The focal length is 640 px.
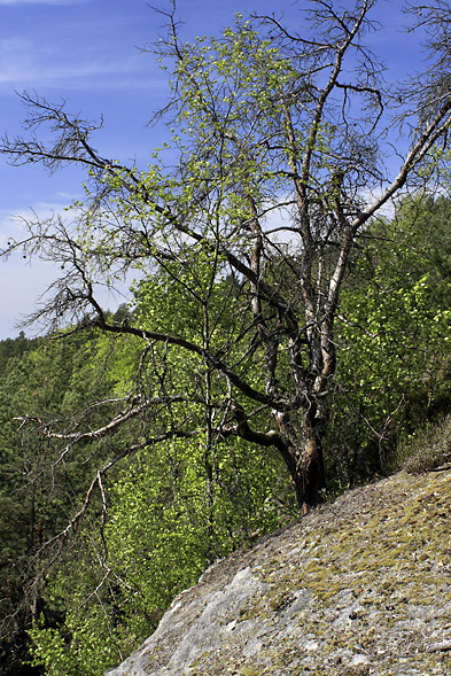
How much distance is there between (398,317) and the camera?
44.7 ft

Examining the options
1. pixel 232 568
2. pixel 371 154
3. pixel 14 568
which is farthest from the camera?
pixel 14 568

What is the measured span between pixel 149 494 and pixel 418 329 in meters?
7.48

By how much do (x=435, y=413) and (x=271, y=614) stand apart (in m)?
9.06

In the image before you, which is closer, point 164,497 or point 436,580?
point 436,580

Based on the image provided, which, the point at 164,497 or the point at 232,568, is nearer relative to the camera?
the point at 232,568

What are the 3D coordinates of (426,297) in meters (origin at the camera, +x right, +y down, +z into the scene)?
(4.40, -0.88, 14.01)

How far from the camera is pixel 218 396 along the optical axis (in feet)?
37.6

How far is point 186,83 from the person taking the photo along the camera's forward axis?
37.4 ft

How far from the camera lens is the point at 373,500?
8350mm

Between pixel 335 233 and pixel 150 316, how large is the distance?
454 centimetres

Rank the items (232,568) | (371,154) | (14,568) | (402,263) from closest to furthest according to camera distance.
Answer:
(232,568), (371,154), (402,263), (14,568)

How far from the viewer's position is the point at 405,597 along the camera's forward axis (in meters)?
5.74

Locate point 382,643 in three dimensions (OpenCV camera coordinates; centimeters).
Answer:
(131, 253, 531)

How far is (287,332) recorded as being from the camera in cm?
1042

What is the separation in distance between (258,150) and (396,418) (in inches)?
282

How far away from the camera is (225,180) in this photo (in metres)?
8.48

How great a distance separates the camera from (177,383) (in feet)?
43.3

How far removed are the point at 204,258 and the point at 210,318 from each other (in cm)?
479

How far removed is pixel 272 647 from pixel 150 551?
981cm

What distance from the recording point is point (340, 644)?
558cm

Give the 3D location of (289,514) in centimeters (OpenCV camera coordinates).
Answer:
(143, 392, 1422)

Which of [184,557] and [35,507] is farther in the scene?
[35,507]
